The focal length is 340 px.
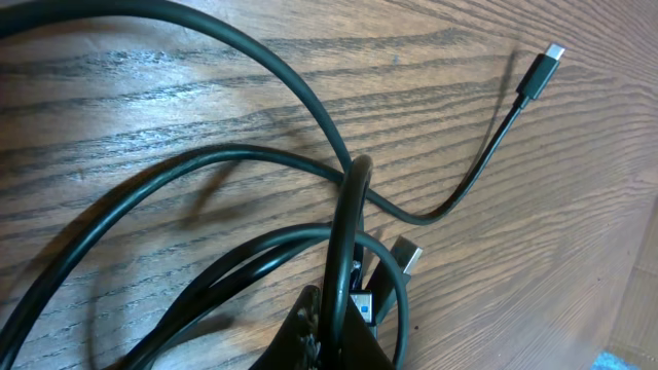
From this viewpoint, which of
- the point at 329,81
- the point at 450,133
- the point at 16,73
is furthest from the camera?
the point at 450,133

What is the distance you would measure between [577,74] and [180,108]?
0.967 feet

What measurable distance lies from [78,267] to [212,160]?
1.74 inches

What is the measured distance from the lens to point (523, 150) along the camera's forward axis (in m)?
0.233

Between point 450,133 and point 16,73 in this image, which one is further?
point 450,133

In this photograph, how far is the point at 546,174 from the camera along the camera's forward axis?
27.0 cm

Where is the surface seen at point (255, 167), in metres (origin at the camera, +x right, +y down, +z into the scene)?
(-0.025, -0.006, 0.111)

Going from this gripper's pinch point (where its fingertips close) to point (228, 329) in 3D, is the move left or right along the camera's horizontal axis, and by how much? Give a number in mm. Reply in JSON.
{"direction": "left", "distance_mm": 36}

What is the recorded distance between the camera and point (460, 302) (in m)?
0.232

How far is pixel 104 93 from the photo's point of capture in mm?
81

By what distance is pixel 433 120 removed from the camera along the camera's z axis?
0.162 metres

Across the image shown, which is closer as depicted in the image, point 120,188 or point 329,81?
point 120,188

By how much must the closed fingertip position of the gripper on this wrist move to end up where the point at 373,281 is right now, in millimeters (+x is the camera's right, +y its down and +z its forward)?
(21, 10, 56)

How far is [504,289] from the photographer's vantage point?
0.278 meters

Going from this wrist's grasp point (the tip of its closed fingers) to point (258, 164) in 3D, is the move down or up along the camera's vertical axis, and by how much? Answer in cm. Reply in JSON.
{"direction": "up", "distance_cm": 4.1}

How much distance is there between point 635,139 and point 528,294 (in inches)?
11.28

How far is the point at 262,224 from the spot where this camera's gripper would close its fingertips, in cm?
3.8

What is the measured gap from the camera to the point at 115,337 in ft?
0.317

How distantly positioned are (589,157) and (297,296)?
0.344 m

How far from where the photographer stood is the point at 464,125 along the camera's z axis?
0.179 meters

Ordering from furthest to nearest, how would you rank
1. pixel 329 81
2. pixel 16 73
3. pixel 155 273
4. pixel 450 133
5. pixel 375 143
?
1. pixel 450 133
2. pixel 375 143
3. pixel 329 81
4. pixel 155 273
5. pixel 16 73

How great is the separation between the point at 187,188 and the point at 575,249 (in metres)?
0.437

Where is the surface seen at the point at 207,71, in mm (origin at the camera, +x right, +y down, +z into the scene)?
(-35, -32, 94)

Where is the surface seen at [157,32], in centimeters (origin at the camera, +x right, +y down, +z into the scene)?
(-4.4, -3.9, 8.4)

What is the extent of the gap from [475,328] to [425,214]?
0.142m

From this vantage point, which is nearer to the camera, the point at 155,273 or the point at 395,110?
the point at 155,273

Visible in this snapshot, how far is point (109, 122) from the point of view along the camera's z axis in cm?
8.3
